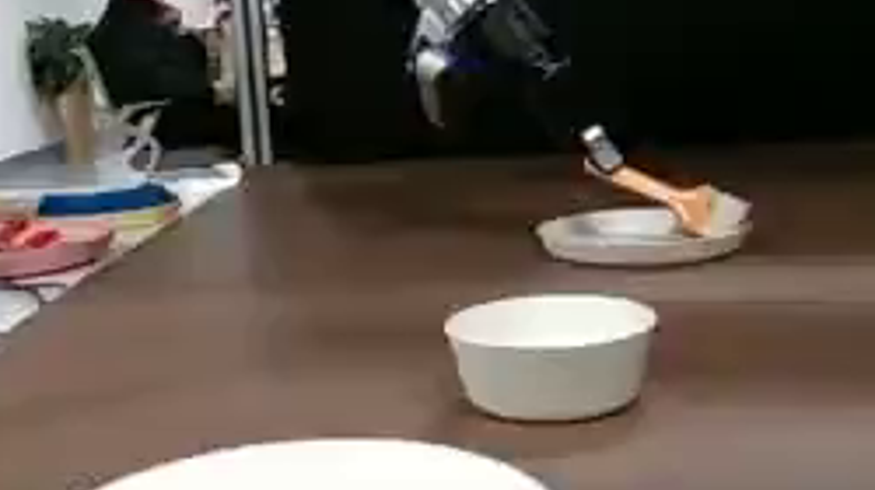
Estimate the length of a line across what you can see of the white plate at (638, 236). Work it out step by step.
True size ~ 17.5 cm
Edges: (546, 250), (751, 223)
Size in pixels = sqrt((751 - 546)**2 + (250 - 223)**2) = 207 px
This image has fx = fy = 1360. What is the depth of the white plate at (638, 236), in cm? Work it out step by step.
Depth = focal length * true size / size in pixels = 1360 * 17.5 / 207 = 115.0 cm
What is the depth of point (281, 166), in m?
1.910
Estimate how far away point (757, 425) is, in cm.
71.2
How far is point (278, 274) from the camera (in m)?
1.188
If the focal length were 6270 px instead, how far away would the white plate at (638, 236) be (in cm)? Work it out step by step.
Depth = focal length * true size / size in pixels = 6270 * 17.5 / 207 = 530.1 cm
